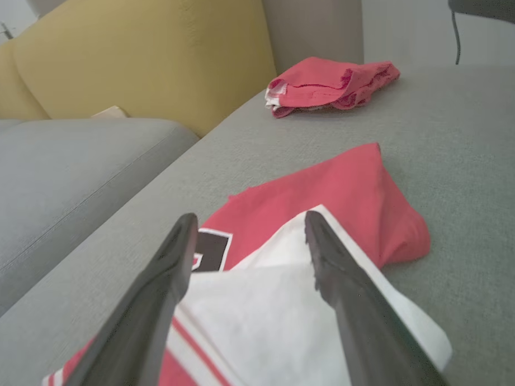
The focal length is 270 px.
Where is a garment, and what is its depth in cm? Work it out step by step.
Position in the image: (320, 83)
Opposite edges: (265, 91), (399, 74)
Span in pixels = sqrt((399 - 265)**2 + (91 - 74)**2) = 135 px
Physical span ~ 19.5 cm
Distance = focal length * physical span / span in pixels = 270 * 19.5 / 135 = 39.0 cm
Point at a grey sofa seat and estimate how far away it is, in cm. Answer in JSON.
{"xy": [19, 188], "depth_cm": 54.5}
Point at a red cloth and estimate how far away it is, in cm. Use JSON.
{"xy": [347, 184], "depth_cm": 20.7}
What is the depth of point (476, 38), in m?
0.670
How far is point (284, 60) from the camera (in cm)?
80.1
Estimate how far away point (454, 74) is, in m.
0.387
